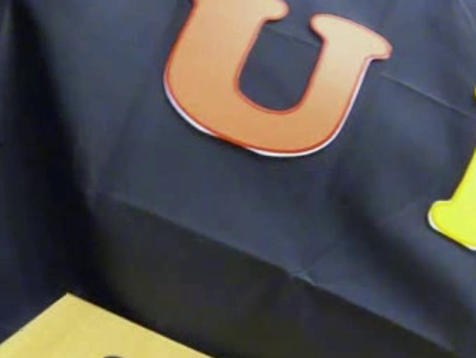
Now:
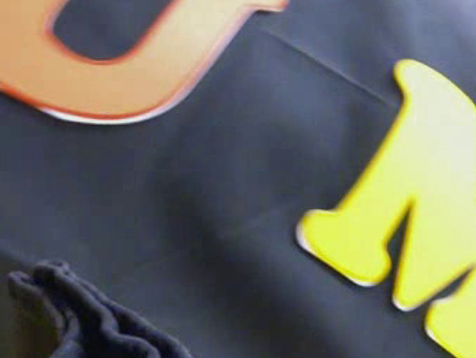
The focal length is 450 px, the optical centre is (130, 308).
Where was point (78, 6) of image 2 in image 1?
[252, 68]
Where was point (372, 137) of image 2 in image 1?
[467, 144]
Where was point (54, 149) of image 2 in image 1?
[259, 175]
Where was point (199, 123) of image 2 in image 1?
[351, 146]
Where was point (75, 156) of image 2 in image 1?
[274, 179]
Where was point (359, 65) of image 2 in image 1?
[449, 91]
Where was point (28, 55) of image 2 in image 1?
[230, 110]
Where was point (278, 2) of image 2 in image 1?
[387, 50]
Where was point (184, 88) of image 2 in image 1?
[339, 126]
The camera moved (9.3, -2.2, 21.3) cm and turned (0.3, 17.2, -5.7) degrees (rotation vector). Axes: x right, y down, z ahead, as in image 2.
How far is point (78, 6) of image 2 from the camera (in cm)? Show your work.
In image 1: (252, 68)
Lens distortion: too large to triangulate
Depth ≈ 35.0 cm
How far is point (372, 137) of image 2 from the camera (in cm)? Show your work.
In image 1: (467, 144)
Lens distortion: too large to triangulate
Depth ≈ 38.5 cm
